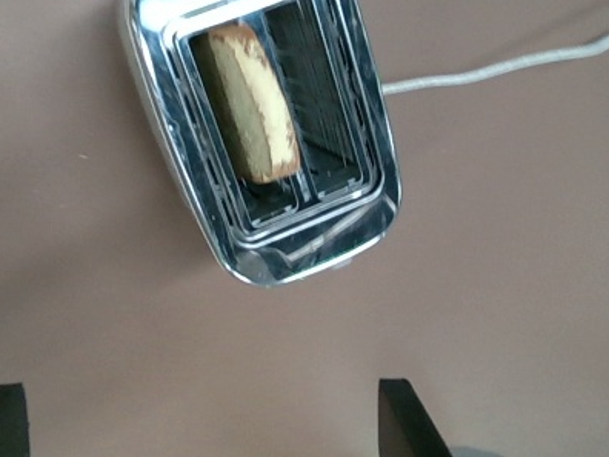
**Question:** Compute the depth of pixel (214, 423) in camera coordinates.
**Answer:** Roughly 66.5 centimetres from the viewpoint.

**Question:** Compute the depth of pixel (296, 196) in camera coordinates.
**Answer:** Roughly 42.5 centimetres from the viewpoint.

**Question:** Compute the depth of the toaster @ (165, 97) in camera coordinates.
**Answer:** Roughly 37.1 centimetres from the viewpoint.

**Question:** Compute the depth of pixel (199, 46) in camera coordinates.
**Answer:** Roughly 37.9 centimetres from the viewpoint.

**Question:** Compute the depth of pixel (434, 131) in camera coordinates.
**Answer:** Roughly 64.7 centimetres from the viewpoint.

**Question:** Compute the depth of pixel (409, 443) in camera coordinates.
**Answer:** Roughly 12.6 centimetres from the viewpoint.

